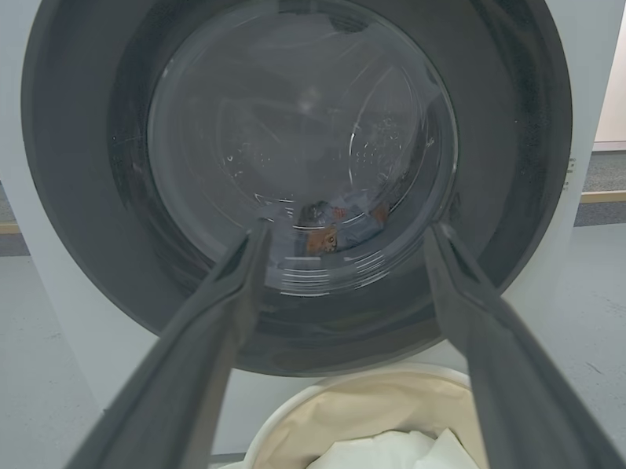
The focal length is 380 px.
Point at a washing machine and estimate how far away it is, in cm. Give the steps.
Position in the image: (321, 73)
Edges: (3, 184), (582, 184)
Apparent size = 582 - 3 = 579 px
True size: about 57.4 cm
Distance = focal length * true size / apparent size = 380 * 57.4 / 579 = 37.7 cm
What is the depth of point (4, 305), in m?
0.919
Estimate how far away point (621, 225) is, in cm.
114.2
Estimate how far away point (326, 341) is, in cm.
41.6
